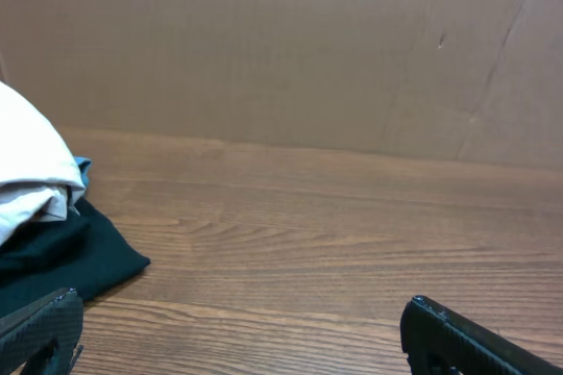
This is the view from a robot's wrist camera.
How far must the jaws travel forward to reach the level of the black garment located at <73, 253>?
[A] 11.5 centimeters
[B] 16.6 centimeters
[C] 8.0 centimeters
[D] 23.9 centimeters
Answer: B
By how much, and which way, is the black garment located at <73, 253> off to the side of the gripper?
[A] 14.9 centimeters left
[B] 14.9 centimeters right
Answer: A
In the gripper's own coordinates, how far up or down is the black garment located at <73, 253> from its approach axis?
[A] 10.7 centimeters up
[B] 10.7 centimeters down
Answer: B
